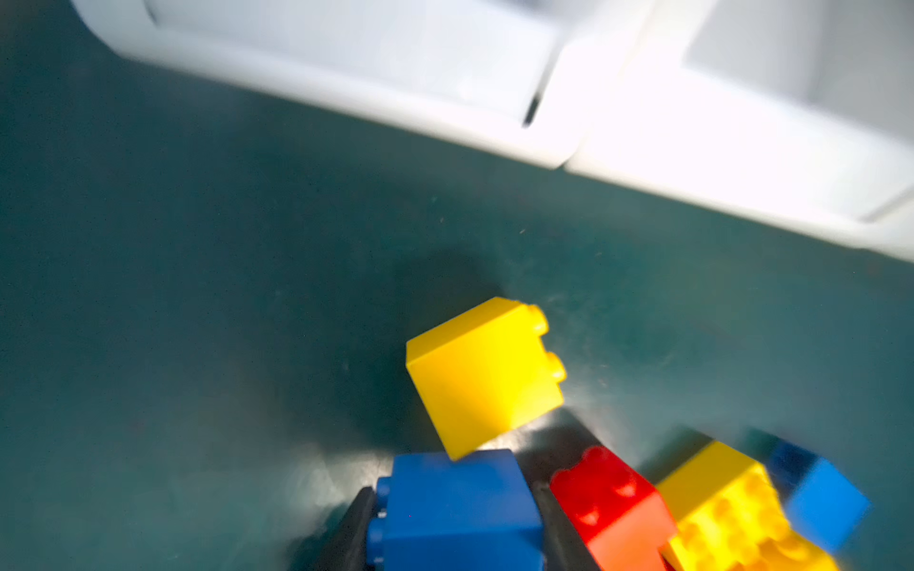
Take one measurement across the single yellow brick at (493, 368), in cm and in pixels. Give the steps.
True size ~ 3.9 cm
Endpoints: (424, 404), (542, 344)
Size in pixels = sqrt((542 - 424)**2 + (404 - 344)**2) = 132 px
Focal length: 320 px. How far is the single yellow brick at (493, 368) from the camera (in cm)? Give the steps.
Distance = focal length * true size / size in pixels = 320 * 3.9 / 132 = 9.5 cm
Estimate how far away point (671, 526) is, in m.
0.116
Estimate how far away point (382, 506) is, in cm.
8.8
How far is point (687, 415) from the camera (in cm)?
14.0
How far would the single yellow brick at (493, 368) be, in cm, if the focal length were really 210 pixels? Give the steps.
Distance = focal length * true size / size in pixels = 210 * 3.9 / 132 = 6.2 cm
